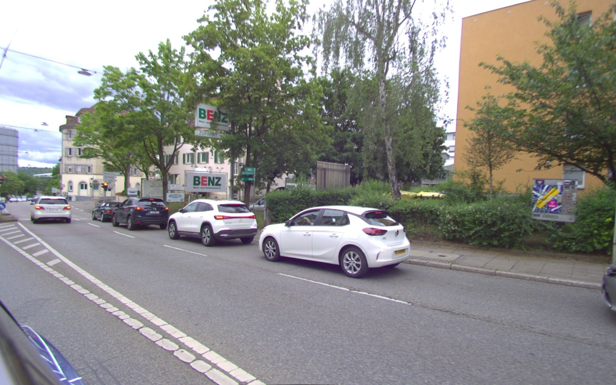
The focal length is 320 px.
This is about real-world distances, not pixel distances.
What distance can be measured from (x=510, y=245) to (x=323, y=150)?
663 inches

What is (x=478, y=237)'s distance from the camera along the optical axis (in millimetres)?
9020

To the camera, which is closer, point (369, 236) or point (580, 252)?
point (369, 236)

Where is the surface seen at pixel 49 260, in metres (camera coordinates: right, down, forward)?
(-6.11, 1.60, 7.71)

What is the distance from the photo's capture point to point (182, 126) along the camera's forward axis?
27.6 meters

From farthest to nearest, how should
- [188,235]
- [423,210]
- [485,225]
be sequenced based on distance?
[188,235]
[423,210]
[485,225]

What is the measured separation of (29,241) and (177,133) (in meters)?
15.7

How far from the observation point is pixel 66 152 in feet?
198

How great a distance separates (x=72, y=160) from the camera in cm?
5994

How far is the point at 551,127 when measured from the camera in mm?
9913

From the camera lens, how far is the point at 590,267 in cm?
669

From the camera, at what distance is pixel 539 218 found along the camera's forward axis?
26.2 feet

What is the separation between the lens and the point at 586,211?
737cm

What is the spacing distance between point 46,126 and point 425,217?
108ft

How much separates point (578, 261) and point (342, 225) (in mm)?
5502

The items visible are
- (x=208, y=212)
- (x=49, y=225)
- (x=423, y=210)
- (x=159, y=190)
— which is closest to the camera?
(x=423, y=210)

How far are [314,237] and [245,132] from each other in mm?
12442

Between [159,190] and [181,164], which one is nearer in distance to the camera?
[159,190]

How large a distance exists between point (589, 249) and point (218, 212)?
1009cm

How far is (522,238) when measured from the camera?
8.30m

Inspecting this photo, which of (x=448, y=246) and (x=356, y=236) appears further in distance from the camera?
(x=448, y=246)

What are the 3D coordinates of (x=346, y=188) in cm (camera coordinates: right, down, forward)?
(270, -17, 1998)

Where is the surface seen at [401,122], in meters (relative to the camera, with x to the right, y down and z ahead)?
(3.47, -2.37, 11.32)
